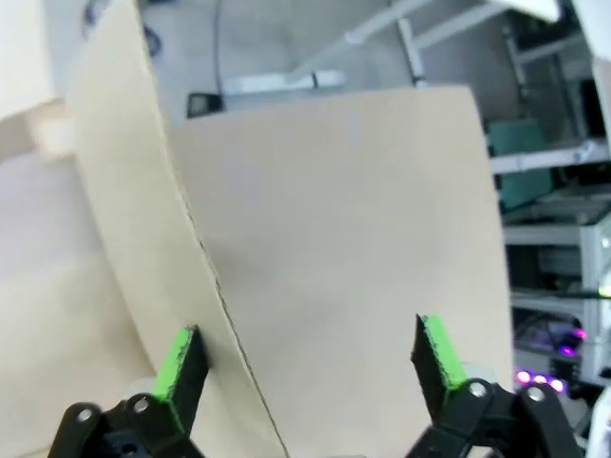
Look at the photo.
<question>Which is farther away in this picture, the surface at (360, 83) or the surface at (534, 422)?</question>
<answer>surface at (360, 83)</answer>
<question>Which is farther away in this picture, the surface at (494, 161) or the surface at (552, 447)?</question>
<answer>surface at (494, 161)</answer>
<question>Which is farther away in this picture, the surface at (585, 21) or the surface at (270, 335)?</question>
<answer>surface at (585, 21)</answer>
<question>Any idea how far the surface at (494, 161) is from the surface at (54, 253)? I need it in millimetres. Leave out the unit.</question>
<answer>1487</answer>
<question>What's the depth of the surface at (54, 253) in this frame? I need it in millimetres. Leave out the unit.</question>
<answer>268</answer>
